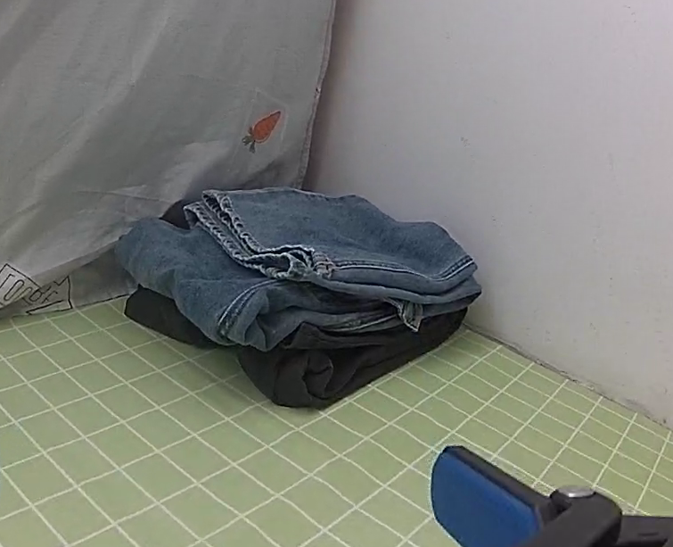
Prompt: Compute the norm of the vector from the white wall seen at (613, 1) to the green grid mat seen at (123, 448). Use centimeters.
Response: 65.9 centimetres

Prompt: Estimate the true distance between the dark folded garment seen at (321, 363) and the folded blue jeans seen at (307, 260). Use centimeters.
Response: 9.6 centimetres

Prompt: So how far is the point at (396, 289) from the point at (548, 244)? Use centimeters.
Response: 21.3 centimetres

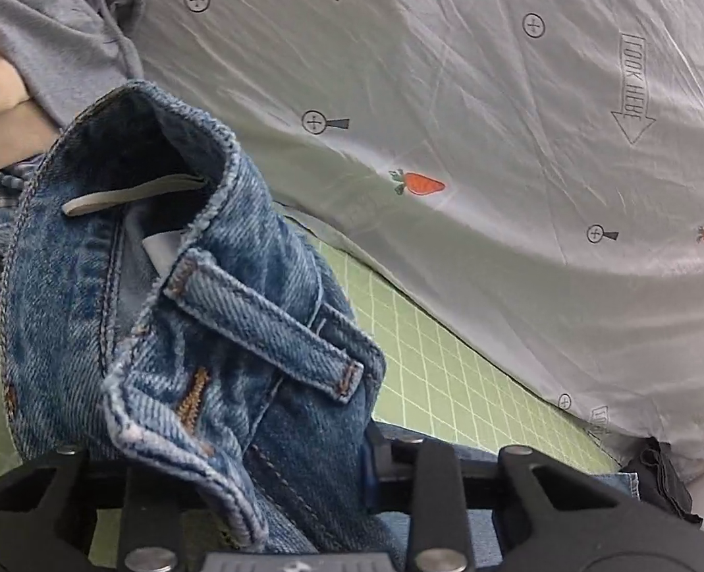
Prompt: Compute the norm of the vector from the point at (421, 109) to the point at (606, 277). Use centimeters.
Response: 36.9 centimetres

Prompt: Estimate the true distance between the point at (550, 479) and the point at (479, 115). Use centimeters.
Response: 51.7 centimetres

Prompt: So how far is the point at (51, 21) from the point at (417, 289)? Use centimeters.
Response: 52.3 centimetres

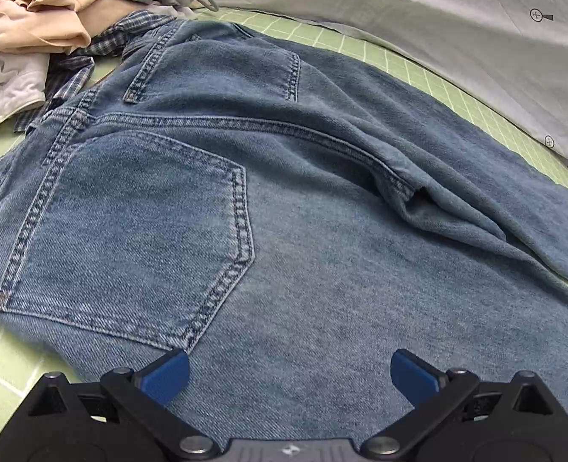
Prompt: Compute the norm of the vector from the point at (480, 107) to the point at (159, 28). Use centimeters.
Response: 52.7 centimetres

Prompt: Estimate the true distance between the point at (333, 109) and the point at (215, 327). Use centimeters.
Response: 21.9 centimetres

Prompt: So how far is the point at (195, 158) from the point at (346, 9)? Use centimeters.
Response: 46.8 centimetres

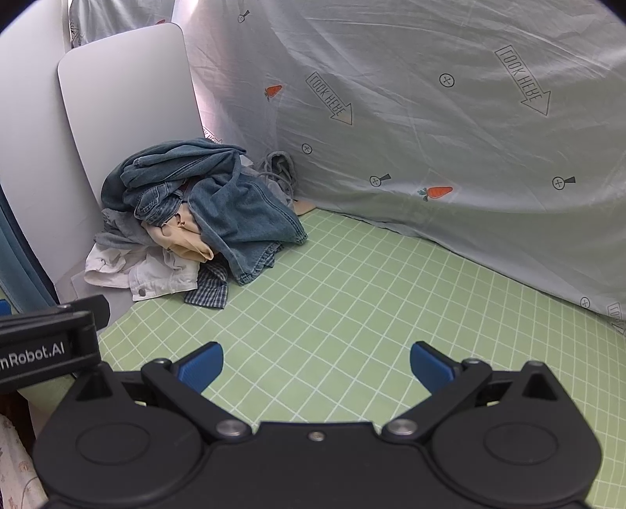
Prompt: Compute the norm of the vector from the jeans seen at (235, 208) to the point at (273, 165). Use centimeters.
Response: 22.9 centimetres

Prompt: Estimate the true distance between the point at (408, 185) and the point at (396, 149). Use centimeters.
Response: 8.3 centimetres

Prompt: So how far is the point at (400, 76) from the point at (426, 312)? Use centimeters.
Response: 45.7 centimetres

